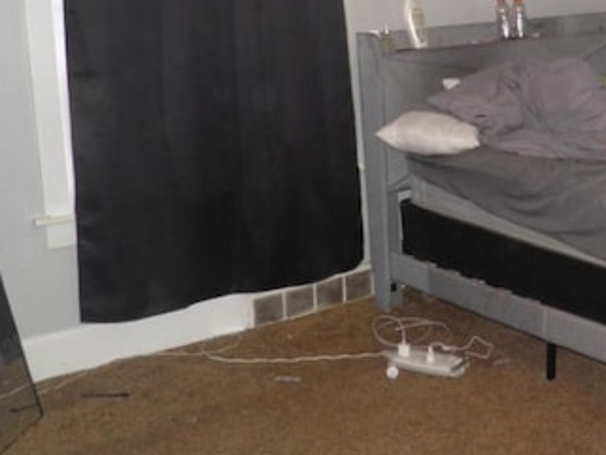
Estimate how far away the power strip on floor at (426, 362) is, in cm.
317.0
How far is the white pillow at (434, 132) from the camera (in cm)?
339.6
